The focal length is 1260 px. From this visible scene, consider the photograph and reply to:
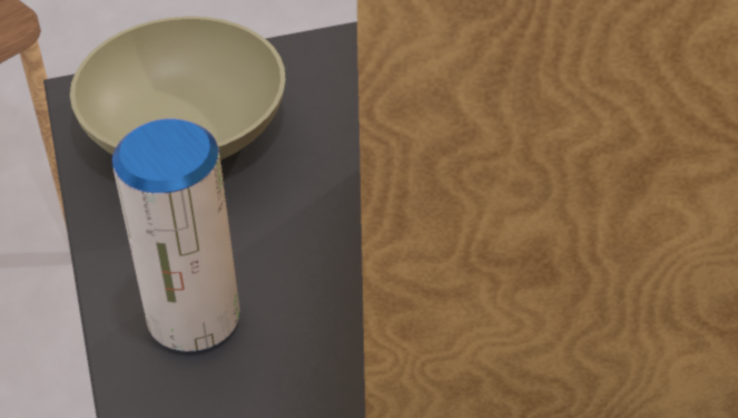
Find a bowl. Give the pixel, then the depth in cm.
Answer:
(180, 81), 86.0 cm

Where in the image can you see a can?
(178, 232)

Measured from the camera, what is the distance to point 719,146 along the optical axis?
468mm

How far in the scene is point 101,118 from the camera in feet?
2.694

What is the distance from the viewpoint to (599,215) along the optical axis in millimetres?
498

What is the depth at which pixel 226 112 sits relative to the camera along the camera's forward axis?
83.9cm

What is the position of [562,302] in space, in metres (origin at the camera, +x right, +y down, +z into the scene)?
(0.083, 0.040, 0.537)

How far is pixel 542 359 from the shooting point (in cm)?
56.7

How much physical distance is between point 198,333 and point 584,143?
0.294 m

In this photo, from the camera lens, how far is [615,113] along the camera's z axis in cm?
46.0

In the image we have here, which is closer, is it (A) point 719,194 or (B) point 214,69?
(A) point 719,194

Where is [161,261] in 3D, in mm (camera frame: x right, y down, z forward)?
(-107, 27, 645)

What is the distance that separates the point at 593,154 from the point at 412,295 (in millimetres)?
110

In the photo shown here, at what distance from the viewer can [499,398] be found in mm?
590

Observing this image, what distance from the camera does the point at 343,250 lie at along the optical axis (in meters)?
0.756

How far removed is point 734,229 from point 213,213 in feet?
0.861

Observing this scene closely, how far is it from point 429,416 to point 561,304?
10.3cm
